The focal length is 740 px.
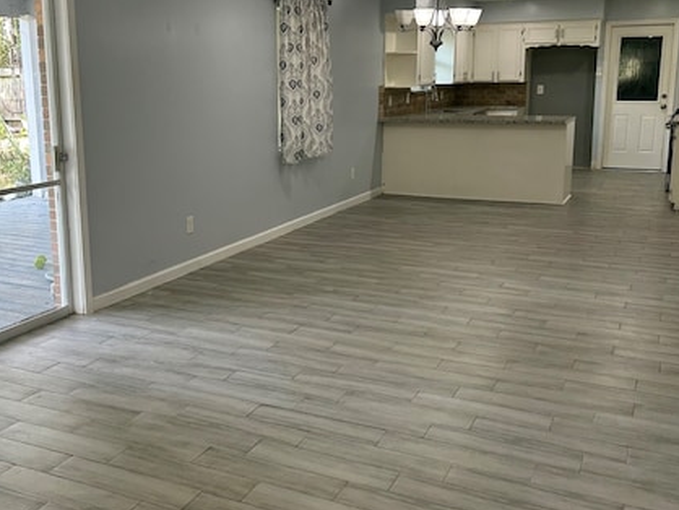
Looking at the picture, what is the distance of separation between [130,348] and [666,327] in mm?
3010

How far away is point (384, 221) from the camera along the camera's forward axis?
24.2 ft

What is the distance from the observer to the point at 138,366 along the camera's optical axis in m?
3.71

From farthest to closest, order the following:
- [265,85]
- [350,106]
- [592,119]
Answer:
[592,119] → [350,106] → [265,85]

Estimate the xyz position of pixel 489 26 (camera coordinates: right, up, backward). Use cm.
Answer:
(218, 333, -1083)

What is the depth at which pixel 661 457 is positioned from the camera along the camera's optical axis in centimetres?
295

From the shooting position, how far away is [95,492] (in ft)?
8.48

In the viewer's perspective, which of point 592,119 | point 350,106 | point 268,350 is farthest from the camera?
point 592,119

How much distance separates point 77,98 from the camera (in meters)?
4.22

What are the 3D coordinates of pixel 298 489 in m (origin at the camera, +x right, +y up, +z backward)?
(-0.15, -0.83, -2.66)

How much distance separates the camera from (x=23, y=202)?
4139mm

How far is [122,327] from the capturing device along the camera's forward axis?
4.28 metres

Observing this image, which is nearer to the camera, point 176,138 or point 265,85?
point 176,138

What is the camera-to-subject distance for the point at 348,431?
10.2 feet

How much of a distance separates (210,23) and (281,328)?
8.30 ft

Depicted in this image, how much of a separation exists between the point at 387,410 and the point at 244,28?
3.74m

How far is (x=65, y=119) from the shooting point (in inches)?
166

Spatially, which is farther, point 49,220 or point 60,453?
point 49,220

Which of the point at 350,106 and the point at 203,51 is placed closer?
the point at 203,51

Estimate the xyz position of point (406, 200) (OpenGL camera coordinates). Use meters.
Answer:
(0.77, 0.63, -8.62)

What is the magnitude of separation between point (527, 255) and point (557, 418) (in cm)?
290

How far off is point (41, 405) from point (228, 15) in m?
3.53

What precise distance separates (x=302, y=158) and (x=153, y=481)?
4634 mm
